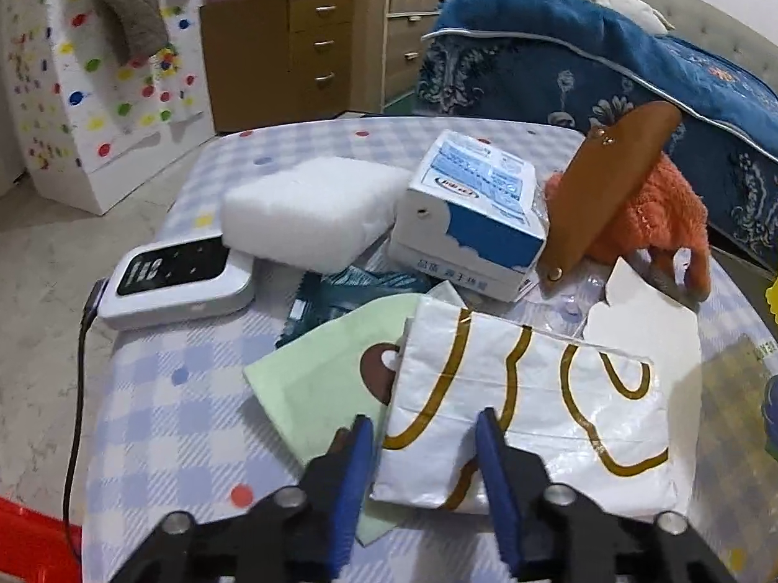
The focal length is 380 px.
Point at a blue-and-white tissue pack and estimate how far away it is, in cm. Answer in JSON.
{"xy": [471, 227], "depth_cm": 15.9}
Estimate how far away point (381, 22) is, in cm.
112.6
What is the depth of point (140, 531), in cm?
10.5
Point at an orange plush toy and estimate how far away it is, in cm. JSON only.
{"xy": [664, 218], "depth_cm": 19.2}
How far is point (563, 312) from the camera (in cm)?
19.7
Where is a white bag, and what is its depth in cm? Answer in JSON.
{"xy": [581, 406], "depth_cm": 13.7}
